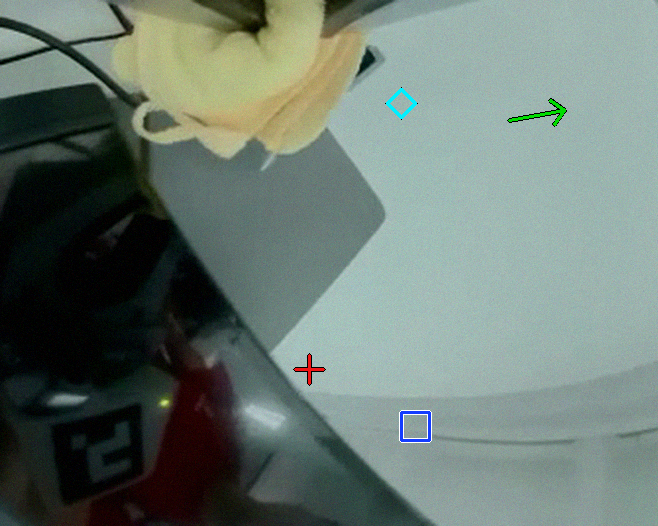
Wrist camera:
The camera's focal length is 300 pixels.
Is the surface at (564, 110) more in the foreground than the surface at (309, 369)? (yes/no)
yes
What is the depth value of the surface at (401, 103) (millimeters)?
974 mm
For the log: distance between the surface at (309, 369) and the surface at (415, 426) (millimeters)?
1182 mm
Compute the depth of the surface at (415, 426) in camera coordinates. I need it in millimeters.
2866 mm
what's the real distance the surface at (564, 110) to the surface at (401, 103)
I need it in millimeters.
570 mm
